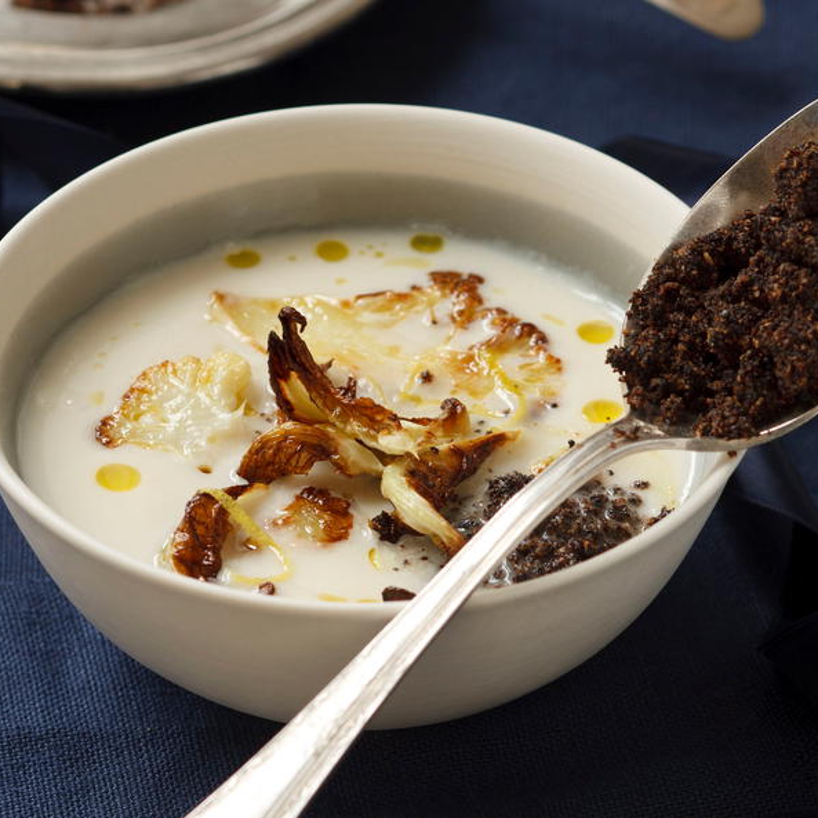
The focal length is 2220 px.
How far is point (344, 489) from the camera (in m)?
0.391
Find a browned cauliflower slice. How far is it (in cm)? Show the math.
Location: (417, 342)
Opposite edges: (210, 306), (560, 370)
Size in pixels = √((560 − 210)² + (370 − 306)²) = 356 px
True size ≈ 6.8 cm
Distance = focal length × true size / size in pixels = 2220 × 6.8 / 356 = 42.4 cm
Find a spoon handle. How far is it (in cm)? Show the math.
Location: (403, 642)
Opposite edges: (229, 815), (626, 418)
Size in pixels = √((626 − 229)² + (815 − 418)²) = 561 px
True size ≈ 8.4 cm
Distance = focal length × true size / size in pixels = 2220 × 8.4 / 561 = 33.2 cm
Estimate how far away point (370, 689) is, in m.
0.331
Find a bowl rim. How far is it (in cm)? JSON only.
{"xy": [211, 589], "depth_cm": 34.0}
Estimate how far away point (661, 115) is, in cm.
54.5
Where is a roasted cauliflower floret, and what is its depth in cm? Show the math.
Location: (180, 404)
Opposite edges: (95, 437), (250, 375)
Size in pixels = √((250 − 95)² + (437 − 375)²) = 167 px
True size ≈ 3.0 cm
Distance = focal length × true size / size in pixels = 2220 × 3.0 / 167 = 39.9 cm
